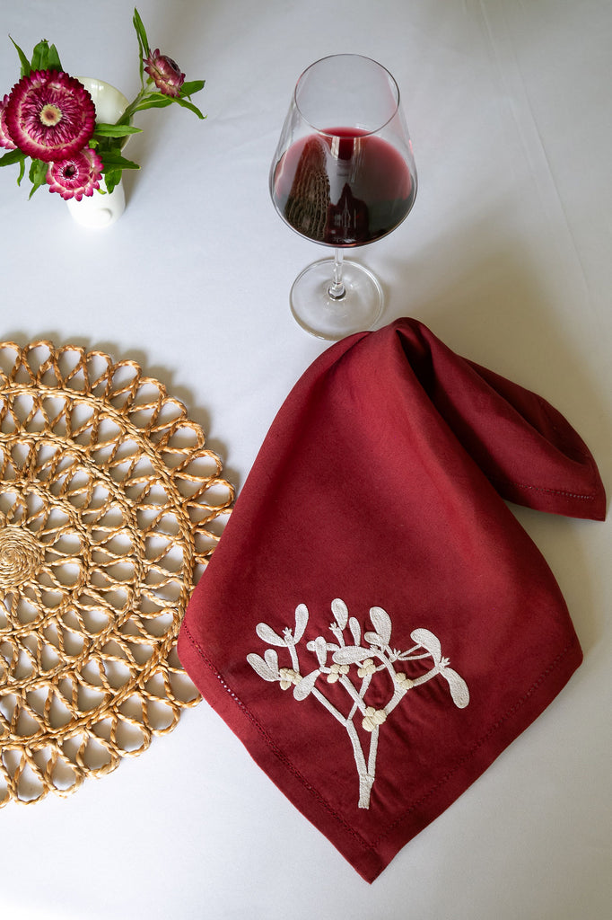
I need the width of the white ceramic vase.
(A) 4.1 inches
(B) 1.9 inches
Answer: (B)
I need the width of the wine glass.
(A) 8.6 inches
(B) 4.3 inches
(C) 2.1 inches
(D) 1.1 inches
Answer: (B)
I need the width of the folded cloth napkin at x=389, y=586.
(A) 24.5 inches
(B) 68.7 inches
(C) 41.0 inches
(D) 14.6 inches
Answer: (D)
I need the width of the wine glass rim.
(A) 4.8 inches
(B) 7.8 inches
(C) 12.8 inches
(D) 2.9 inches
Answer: (D)
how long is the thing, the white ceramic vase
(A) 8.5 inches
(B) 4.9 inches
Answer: (B)
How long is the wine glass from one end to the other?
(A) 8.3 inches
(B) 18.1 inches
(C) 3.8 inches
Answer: (A)
